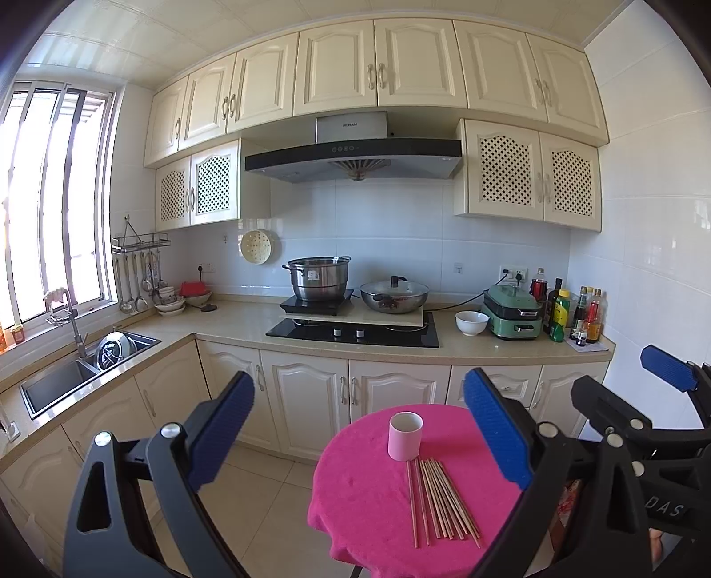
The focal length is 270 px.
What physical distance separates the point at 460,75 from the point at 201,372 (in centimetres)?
186.1

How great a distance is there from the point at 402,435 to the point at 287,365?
0.697m

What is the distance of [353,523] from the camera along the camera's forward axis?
15.89 inches

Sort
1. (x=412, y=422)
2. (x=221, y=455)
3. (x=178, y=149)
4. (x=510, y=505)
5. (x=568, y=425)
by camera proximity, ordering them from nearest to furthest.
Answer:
(x=221, y=455) → (x=510, y=505) → (x=412, y=422) → (x=568, y=425) → (x=178, y=149)

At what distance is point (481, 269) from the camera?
1400mm

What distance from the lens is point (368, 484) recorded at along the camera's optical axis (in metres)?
0.513

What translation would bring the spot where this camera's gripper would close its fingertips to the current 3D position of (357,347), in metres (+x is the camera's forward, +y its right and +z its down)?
(0.930, -0.001, 0.162)

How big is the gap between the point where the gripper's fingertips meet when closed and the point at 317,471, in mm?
573

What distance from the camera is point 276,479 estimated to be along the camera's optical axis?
46.35 inches

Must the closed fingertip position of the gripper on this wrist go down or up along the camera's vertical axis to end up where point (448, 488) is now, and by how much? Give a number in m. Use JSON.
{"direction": "down", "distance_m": 0.365}

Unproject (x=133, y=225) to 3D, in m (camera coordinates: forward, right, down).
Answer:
(1.233, -1.400, -0.447)

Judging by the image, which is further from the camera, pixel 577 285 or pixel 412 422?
pixel 577 285

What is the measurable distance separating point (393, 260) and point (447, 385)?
2.494ft

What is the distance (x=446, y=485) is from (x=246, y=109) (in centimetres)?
160.3

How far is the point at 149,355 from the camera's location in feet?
2.993

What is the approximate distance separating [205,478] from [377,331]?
3.814 feet

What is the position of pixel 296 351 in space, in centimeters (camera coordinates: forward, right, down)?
(108.6, -25.2, 22.0)

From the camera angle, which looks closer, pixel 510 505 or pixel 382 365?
pixel 510 505

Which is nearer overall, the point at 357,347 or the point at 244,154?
the point at 357,347

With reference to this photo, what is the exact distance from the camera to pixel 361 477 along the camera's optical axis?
0.535 meters

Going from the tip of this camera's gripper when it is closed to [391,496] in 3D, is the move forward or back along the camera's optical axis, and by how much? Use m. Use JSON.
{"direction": "forward", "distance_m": 0.342}

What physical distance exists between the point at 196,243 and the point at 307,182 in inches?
38.44

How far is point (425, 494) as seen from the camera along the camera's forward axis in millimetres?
450

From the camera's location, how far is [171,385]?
3.370 ft

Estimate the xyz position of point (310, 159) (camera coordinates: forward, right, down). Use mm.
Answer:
(966, -186, -538)

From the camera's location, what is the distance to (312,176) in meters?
1.322

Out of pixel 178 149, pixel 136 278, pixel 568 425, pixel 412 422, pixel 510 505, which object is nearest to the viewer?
pixel 510 505
